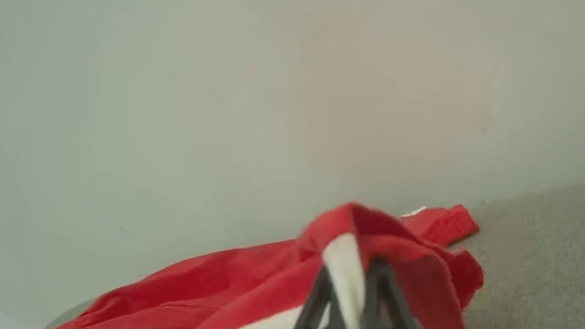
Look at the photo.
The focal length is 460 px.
Operator: is the camera less than 0.3 meters away from pixel [257, 93]
Robot: No.
Operator: Camera-to-pixel [529, 6] range? A rough figure will do.
Robot: Roughly 0.33 meters.
Operator: Is pixel [95, 48] more than 0.2 meters from where the picture was taken?
Robot: Yes.
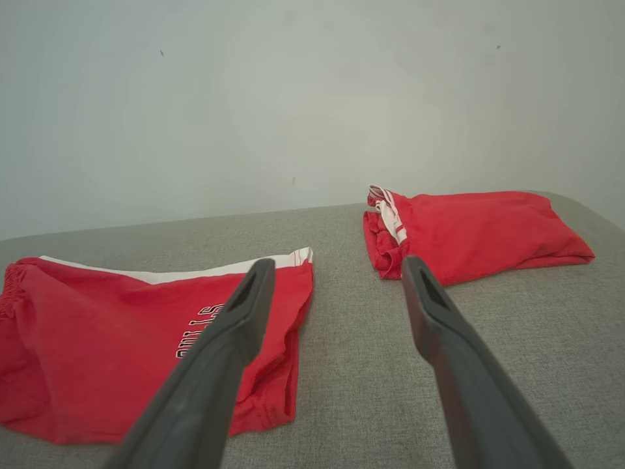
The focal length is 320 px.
Operator: is the camera less than 0.1 meters away from pixel [300, 319]
Robot: No.
Operator: Camera-to-pixel [65, 95] range? A rough figure will do.
Robot: Roughly 0.59 meters.
Operator: Is pixel [231, 195] more than 0.3 meters from where the picture was taken?
Robot: Yes.
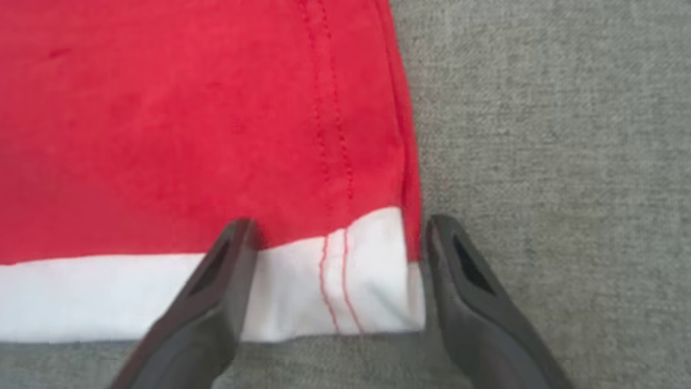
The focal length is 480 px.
Operator: is the camera less than 0.2 meters away from the garment located at [58, 59]
Robot: Yes.
Operator: Camera-to-pixel [430, 134] range? A rough figure will do.
Robot: Roughly 0.10 meters.
Operator: Is pixel [71, 191] more than 0.2 meters from where the picture was taken?
Robot: No.
